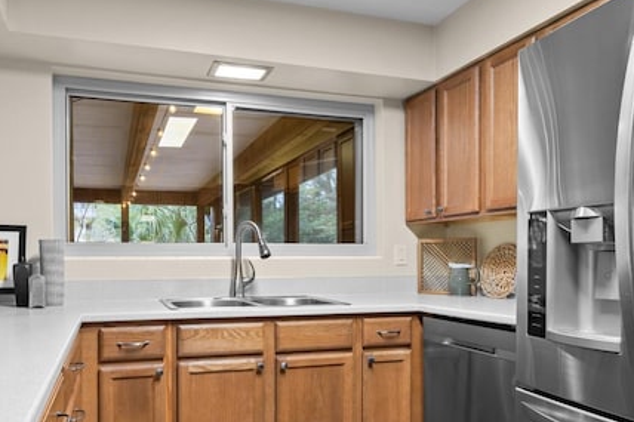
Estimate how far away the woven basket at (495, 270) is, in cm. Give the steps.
Opposite edges: (500, 243), (500, 298)
True size ≈ 28.1 cm
Size in the image = 298 - 243 = 55 px
Focal length ≈ 540 px
Depth = focal length × true size / size in the image = 540 × 28.1 / 55 = 275.9 cm
